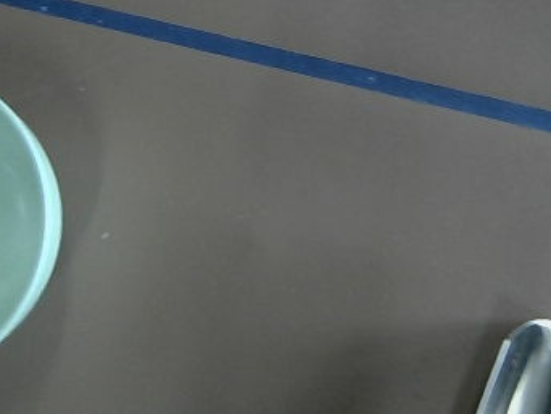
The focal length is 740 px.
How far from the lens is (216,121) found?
14.41 inches

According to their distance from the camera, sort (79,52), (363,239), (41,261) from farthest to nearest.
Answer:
(79,52) > (363,239) > (41,261)

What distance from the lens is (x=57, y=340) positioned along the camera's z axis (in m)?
0.372

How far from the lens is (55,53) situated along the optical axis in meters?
0.379

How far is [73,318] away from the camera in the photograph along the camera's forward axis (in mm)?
371

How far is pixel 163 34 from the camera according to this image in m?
0.371

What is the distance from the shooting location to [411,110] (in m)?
0.354

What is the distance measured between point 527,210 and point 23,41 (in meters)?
0.264

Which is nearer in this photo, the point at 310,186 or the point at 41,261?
the point at 41,261

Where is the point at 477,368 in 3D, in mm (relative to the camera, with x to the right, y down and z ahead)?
(93, 74, 344)

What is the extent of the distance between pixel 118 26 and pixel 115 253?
0.113 metres

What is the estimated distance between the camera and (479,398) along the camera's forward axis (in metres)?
0.343

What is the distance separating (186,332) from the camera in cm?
36.3

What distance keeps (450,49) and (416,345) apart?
0.142m

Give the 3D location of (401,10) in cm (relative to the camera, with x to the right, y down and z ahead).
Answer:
(6.2, -9.7, 35.7)

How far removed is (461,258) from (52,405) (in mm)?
205

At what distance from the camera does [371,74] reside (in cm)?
35.7

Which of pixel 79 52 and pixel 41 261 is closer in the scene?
pixel 41 261

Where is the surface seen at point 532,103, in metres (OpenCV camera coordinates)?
(0.123, -0.049, 0.346)

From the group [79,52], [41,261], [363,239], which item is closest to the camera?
[41,261]

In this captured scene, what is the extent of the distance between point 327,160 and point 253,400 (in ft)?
0.384

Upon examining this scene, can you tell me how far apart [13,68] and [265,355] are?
191 millimetres

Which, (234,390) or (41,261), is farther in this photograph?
(234,390)
